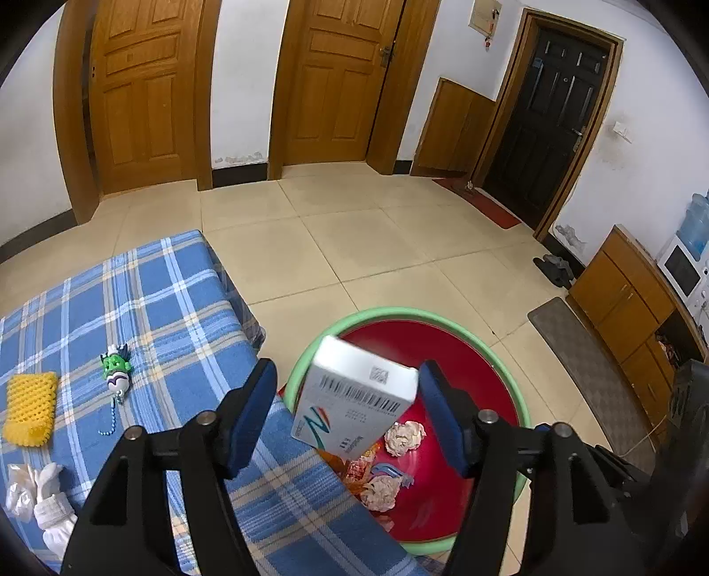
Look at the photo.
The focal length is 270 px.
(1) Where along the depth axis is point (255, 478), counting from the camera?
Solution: 14.0 cm.
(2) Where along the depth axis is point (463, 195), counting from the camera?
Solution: 206.3 cm.
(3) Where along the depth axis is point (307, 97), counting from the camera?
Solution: 146.9 cm.
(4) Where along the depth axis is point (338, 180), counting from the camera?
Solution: 173.6 cm.
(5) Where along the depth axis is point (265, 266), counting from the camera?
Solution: 106.3 cm.
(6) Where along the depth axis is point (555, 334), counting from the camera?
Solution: 110.7 cm.
